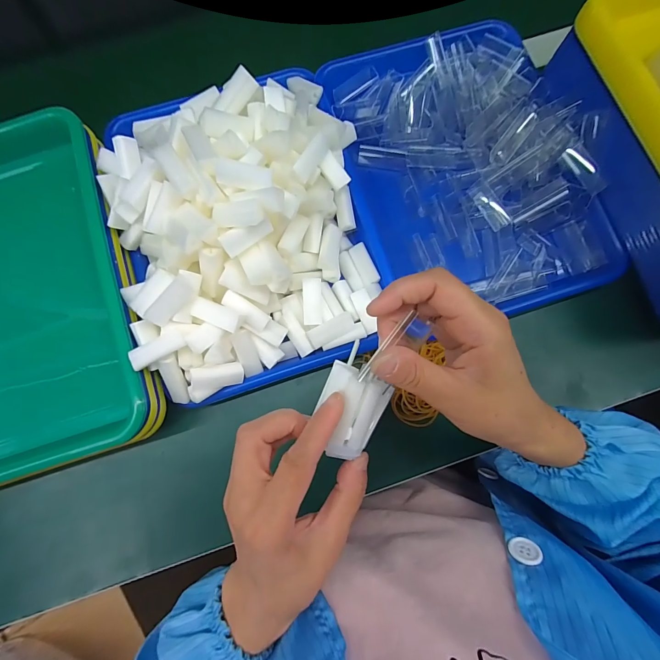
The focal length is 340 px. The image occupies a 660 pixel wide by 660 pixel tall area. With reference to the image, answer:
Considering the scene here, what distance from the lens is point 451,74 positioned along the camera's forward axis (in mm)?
378

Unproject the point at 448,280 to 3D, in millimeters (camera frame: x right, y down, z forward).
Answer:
(64, -27, 184)

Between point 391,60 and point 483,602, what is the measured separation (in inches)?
20.14

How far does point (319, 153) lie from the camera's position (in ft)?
1.044

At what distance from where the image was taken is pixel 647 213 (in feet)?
1.038

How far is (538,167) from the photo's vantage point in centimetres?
35.4

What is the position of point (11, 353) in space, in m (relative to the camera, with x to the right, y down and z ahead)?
(-0.333, 0.024, 0.357)

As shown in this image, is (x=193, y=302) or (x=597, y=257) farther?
(x=597, y=257)

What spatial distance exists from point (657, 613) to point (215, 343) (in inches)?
14.01

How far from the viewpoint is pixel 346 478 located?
0.218 meters

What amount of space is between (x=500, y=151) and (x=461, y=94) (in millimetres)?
83

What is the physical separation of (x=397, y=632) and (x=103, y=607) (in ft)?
1.802

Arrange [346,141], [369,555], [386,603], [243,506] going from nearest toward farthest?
[243,506]
[386,603]
[369,555]
[346,141]

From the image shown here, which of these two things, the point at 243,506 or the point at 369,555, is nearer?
the point at 243,506

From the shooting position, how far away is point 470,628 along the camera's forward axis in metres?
0.195

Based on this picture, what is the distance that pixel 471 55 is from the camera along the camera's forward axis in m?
0.381

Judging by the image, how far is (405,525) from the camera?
301mm

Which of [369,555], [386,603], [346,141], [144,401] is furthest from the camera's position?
[346,141]

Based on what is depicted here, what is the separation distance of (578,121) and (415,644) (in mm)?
464

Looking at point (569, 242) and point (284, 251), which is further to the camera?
point (569, 242)

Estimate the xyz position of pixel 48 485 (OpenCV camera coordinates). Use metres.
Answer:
(-0.282, 0.156, 0.341)

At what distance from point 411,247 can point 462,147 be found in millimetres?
121

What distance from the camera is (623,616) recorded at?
0.608ft
